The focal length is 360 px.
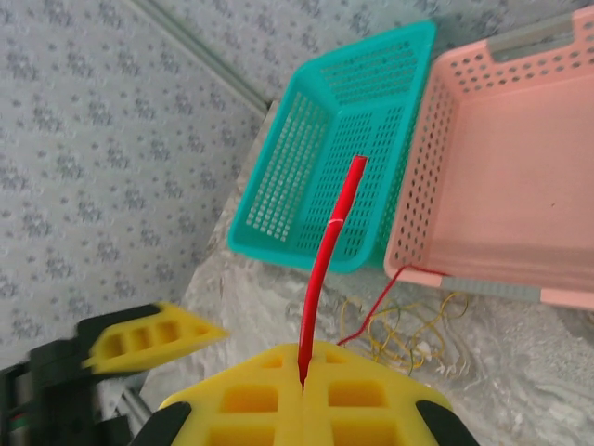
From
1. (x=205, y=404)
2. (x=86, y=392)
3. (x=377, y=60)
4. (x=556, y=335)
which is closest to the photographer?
(x=205, y=404)

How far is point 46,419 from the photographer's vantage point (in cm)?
15.3

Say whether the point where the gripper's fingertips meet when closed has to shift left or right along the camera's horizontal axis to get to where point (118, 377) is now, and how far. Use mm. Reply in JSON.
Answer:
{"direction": "left", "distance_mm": 92}

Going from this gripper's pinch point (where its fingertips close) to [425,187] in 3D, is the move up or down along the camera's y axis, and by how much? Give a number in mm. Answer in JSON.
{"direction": "up", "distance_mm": 79}

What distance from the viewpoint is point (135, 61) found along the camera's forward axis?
28.01 inches

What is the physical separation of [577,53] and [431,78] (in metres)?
0.148

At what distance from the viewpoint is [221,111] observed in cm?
85.4

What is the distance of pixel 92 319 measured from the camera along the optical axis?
0.170 meters

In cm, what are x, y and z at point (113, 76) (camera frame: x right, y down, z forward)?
(-35.4, -28.1, 68.9)

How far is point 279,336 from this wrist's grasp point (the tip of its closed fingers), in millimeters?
475

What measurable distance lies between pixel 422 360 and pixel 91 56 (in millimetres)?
740

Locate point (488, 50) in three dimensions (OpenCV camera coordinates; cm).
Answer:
(22.1, -20.1, 41.7)

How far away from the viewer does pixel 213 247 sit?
77.0 cm

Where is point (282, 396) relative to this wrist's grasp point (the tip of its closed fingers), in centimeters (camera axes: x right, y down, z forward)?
(-0.4, -0.4, -2.7)

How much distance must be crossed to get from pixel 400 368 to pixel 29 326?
63.9 cm

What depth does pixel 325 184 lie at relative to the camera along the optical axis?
0.615 metres

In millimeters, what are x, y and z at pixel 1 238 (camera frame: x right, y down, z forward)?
(-497, 25, 600)

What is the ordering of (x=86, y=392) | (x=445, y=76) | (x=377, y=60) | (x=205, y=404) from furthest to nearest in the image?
(x=377, y=60), (x=445, y=76), (x=86, y=392), (x=205, y=404)

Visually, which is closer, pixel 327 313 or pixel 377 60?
pixel 327 313

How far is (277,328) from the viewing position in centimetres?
55.6

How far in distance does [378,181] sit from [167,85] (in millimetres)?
506

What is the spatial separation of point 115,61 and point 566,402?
0.835 meters

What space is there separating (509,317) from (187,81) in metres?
0.743

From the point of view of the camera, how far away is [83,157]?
0.670 metres

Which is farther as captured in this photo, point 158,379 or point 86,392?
point 158,379

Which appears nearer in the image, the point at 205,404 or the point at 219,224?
the point at 205,404

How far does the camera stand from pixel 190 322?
0.602ft
